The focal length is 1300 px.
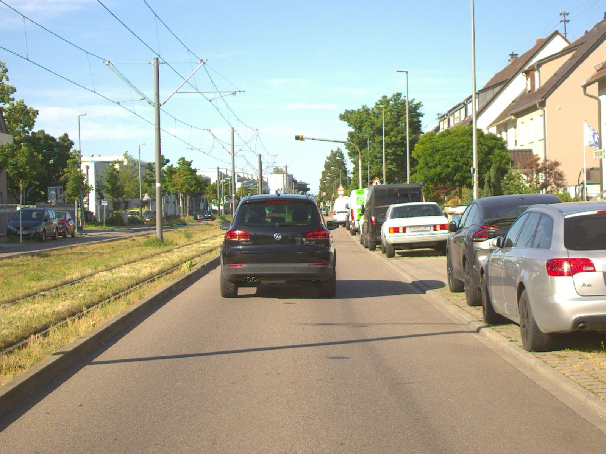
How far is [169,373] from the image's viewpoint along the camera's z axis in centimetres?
1166

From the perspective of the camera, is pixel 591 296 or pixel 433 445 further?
pixel 591 296

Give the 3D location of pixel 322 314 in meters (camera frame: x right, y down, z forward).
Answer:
(0.27, 1.18, 17.76)

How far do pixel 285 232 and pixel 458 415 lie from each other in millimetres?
10371

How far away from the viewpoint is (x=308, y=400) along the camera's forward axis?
1009 centimetres

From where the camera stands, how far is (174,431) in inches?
347

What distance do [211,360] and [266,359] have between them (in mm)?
566

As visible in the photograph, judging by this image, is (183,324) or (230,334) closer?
(230,334)

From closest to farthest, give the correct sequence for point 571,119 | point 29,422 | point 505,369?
point 29,422, point 505,369, point 571,119

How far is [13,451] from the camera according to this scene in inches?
314

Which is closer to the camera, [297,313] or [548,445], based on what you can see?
[548,445]

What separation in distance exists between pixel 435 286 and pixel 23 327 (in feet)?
29.6

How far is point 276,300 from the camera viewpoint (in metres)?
20.2

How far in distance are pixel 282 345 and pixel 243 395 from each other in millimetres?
3537

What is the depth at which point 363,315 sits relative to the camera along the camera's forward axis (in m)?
17.6

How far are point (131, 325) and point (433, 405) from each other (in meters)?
6.38

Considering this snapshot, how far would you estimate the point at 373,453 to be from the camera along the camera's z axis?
7.99 m

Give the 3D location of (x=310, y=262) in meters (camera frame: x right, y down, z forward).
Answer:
(0.11, 0.54, 19.77)

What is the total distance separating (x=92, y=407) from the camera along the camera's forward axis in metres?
9.71

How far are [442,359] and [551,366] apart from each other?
4.01 feet

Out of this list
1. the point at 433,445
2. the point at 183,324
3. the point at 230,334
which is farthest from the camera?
the point at 183,324

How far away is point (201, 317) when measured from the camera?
17.3 meters

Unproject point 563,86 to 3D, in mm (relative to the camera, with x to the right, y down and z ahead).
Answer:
(12461, -6719, 62246)
